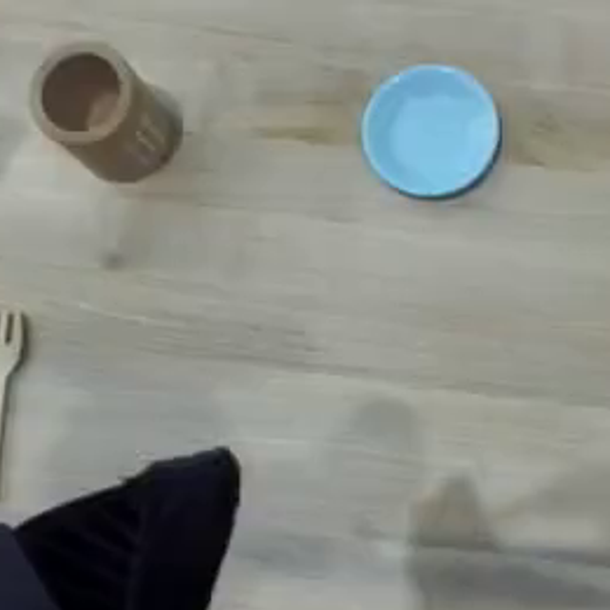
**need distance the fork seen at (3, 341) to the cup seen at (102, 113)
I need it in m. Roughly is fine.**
0.15

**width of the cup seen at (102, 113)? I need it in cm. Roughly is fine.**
5

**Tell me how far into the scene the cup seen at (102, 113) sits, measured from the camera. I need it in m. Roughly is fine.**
0.50

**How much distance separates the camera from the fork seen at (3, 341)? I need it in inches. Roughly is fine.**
20

